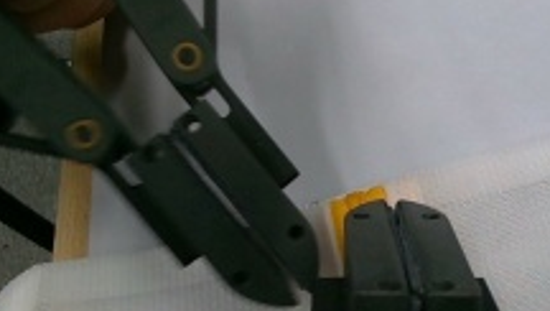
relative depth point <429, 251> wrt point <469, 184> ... -51 mm
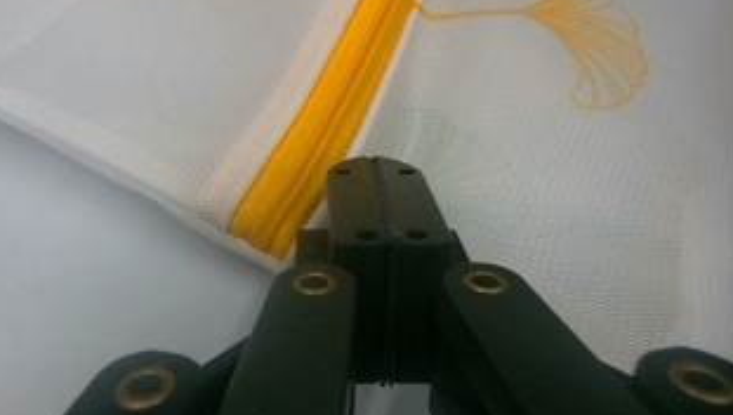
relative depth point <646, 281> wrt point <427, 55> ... -26 mm
